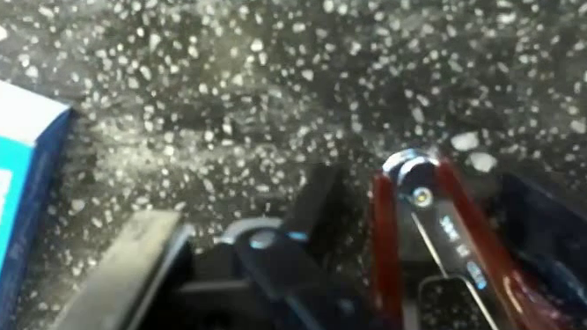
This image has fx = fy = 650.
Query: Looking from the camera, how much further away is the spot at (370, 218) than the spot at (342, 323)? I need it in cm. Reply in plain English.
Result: 7cm more distance.
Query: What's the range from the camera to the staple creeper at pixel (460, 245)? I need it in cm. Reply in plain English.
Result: Close to 15cm.
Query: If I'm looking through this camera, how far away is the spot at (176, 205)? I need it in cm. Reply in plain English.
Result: Its depth is about 17cm.
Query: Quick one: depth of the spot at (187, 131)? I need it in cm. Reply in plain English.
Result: About 16cm from the camera.
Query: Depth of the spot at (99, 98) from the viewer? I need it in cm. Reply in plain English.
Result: Roughly 16cm.
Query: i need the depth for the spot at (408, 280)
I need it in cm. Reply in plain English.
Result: I'd estimate 16cm.
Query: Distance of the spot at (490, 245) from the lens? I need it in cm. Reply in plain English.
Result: I'd say 15cm.
